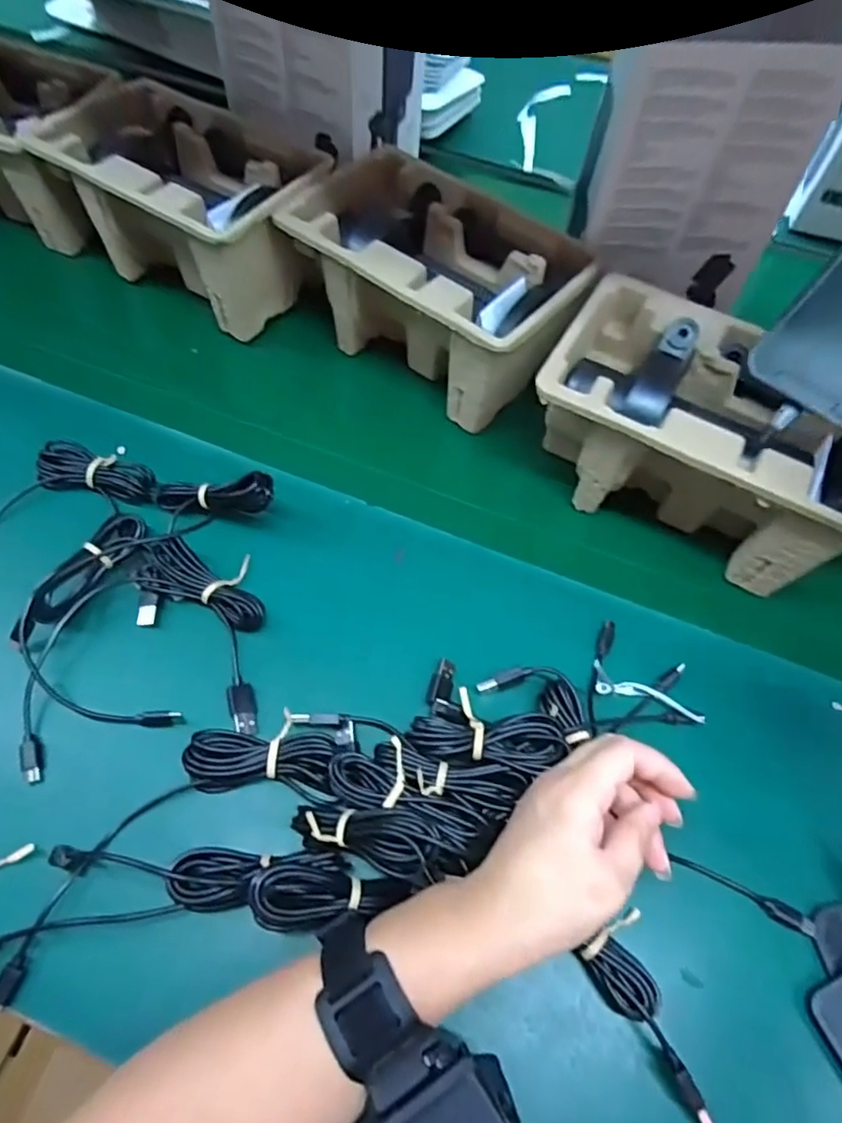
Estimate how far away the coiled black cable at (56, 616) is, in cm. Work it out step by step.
Endpoints: (127, 515), (29, 784)
True size: about 17.8 cm
Size in pixels = sqrt((127 - 29)^2 + (784 - 515)^2) = 286 px
Focal length: about 600 px
Distance = focal length * true size / size in pixels = 600 * 17.8 / 286 = 37.3 cm
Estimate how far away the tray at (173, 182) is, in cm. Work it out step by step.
Endpoints: (25, 142), (307, 269)
True size: about 27.7 cm
Size in pixels = sqrt((307 - 25)^2 + (269 - 142)^2) = 309 px
Distance = focal length * true size / size in pixels = 600 * 27.7 / 309 = 53.8 cm
